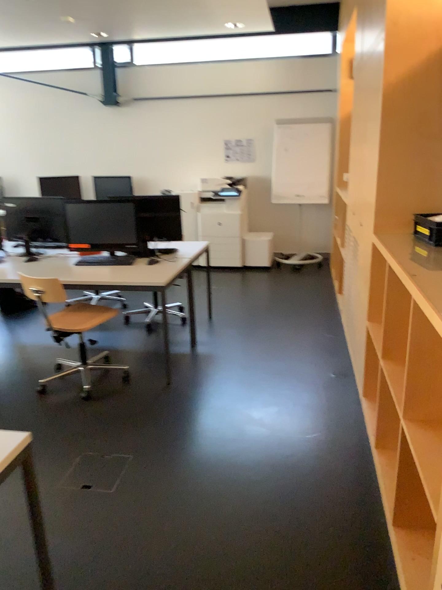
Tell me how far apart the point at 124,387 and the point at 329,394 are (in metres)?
1.35

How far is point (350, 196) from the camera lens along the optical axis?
2938 mm

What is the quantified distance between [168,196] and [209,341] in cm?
123

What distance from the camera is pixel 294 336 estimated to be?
412 centimetres

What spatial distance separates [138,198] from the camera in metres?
3.88

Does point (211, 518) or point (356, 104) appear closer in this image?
point (211, 518)

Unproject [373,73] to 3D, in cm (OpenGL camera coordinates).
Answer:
(77, 108, -245)

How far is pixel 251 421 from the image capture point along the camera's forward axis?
284 cm

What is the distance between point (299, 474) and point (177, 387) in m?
1.14

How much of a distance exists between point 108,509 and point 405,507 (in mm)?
1260

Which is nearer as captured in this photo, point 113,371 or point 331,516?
point 331,516

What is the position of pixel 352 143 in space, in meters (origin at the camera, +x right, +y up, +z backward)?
(0.76, 0.83, -2.80)

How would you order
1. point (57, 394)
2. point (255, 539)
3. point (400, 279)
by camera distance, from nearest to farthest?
point (400, 279) → point (255, 539) → point (57, 394)

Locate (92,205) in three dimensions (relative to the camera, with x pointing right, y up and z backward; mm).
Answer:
(-947, 617, -3625)

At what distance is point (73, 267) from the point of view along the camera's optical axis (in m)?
3.42

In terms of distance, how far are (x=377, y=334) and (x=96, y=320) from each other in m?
1.79

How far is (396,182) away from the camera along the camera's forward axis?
2.58 metres

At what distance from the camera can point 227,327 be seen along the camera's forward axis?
4.29 m

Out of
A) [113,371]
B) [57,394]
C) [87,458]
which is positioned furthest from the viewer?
[113,371]

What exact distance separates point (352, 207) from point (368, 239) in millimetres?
352

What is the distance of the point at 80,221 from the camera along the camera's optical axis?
3662 mm

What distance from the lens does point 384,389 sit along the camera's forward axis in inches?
77.0

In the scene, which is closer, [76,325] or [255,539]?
[255,539]
